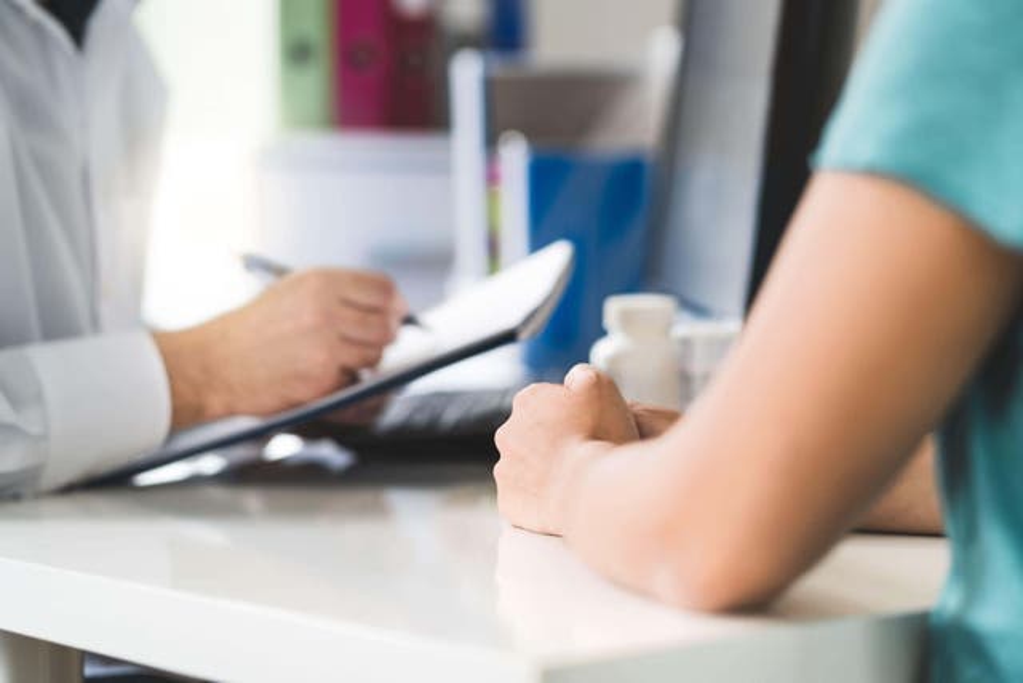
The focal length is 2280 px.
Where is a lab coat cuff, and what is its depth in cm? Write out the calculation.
Location: (101, 403)
Edge pixels: (59, 487), (138, 331)
Apparent size = sqrt((138 - 59)^2 + (487 - 331)^2) = 175 px
Real size: about 10.4 cm
Depth = focal length * real size / apparent size = 2280 * 10.4 / 175 = 135.5 cm
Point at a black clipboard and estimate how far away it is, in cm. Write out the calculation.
Location: (406, 360)
Edge pixels: (75, 485), (569, 274)
Apparent size = sqrt((569 - 75)^2 + (485 - 274)^2) = 537 px
Real size: about 31.5 cm
Depth = focal length * real size / apparent size = 2280 * 31.5 / 537 = 133.7 cm
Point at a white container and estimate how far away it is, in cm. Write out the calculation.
Location: (641, 349)
Edge pixels: (627, 295), (656, 403)
Apparent size = sqrt((656 - 627)^2 + (403 - 295)^2) = 112 px
Real size: about 6.6 cm
Depth = focal length * real size / apparent size = 2280 * 6.6 / 112 = 134.4 cm
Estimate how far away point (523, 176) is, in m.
1.935
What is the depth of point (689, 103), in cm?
172.6
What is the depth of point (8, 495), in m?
1.333
